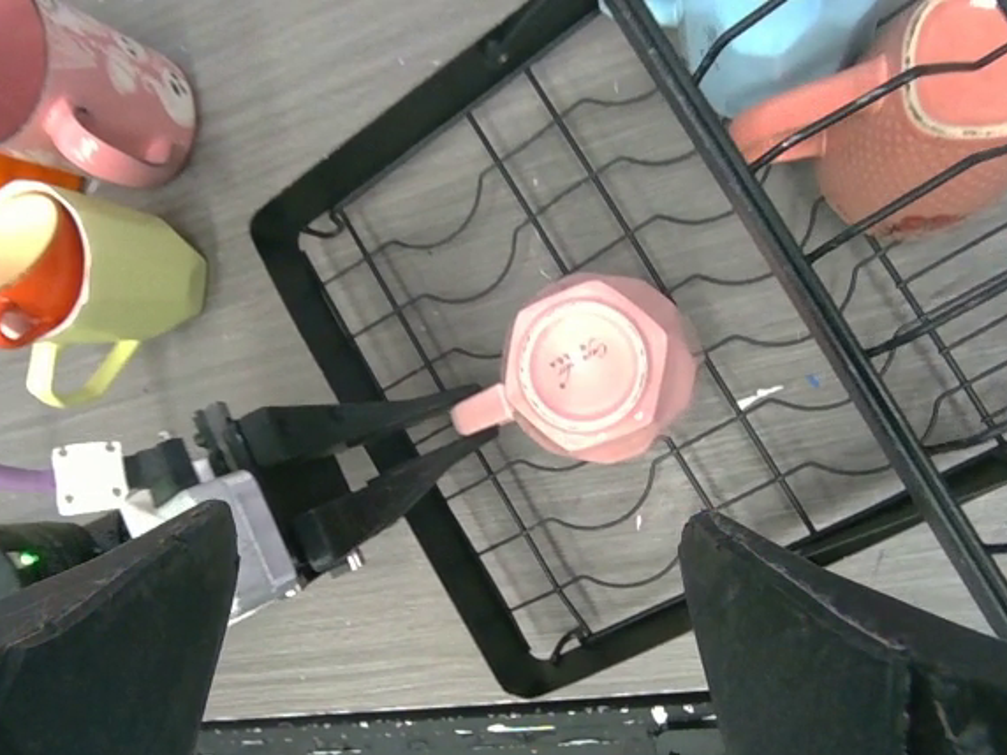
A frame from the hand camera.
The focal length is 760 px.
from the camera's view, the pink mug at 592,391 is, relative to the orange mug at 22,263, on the right.
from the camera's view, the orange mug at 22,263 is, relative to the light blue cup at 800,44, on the left.
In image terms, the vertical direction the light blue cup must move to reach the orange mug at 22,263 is down.
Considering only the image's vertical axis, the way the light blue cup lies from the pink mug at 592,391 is up.
